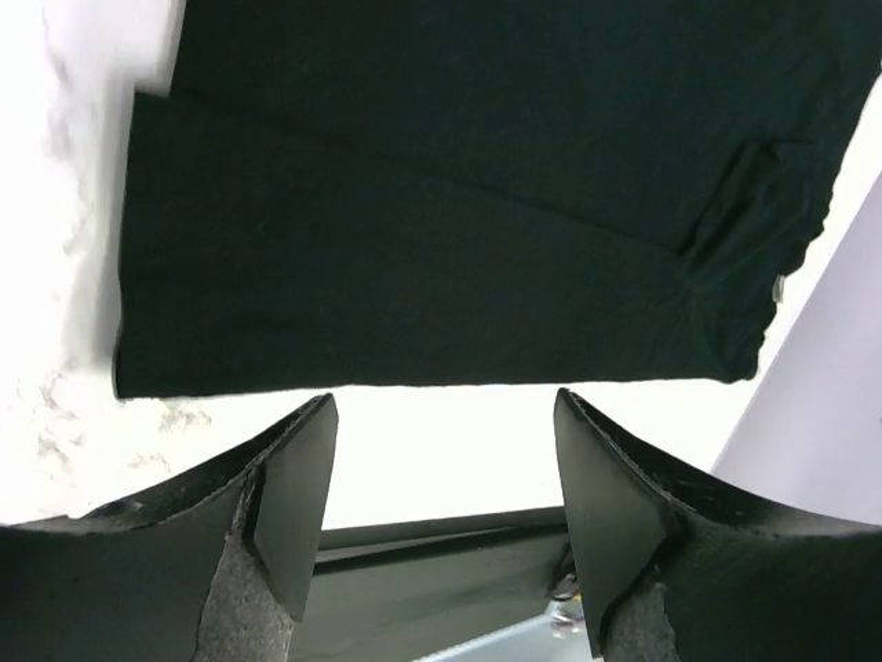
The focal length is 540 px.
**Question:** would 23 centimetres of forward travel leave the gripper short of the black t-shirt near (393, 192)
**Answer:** No.

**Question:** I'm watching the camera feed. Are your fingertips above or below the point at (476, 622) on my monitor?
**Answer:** Above.

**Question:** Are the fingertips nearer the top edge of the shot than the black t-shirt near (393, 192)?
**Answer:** No.

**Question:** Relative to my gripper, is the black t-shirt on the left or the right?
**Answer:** Left.

